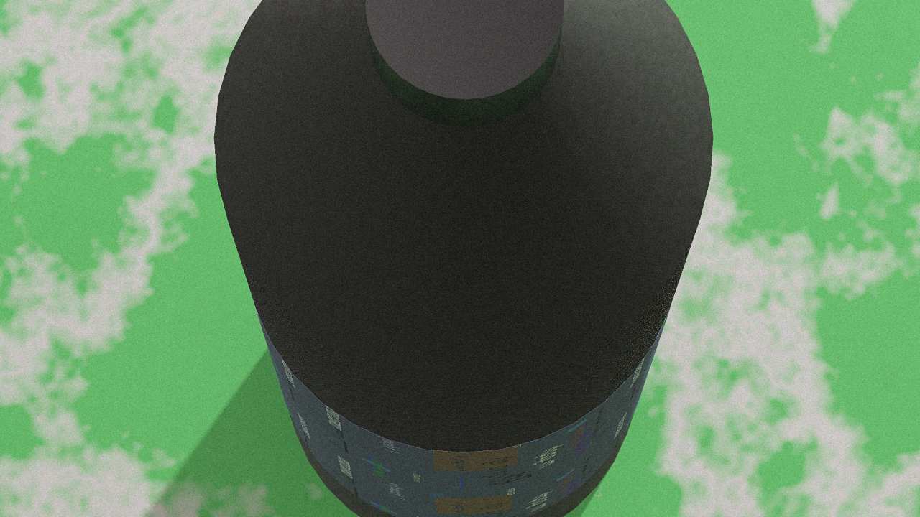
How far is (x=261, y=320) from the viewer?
0.606m

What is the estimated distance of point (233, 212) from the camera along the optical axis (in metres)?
0.528

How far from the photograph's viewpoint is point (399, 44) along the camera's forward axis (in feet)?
1.496

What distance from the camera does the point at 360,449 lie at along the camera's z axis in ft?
2.072

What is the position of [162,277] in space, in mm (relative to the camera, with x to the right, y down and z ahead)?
(-75, 5, 766)

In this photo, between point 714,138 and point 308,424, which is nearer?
point 308,424

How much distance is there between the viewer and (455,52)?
456 mm

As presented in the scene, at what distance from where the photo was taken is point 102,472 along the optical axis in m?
0.755

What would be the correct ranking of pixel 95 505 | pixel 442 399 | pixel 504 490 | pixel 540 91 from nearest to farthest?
pixel 540 91, pixel 442 399, pixel 504 490, pixel 95 505

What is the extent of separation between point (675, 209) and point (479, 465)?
4.46 inches

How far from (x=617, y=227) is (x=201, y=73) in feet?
0.941

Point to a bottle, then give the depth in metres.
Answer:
[463,235], 0.495 metres

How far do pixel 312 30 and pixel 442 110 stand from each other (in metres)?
0.051

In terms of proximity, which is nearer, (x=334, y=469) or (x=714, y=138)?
(x=334, y=469)

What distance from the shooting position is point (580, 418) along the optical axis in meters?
0.601

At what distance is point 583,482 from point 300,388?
11.9cm

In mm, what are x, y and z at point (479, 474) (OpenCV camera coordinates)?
(4, 45, 630)

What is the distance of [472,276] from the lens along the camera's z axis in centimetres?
50.3
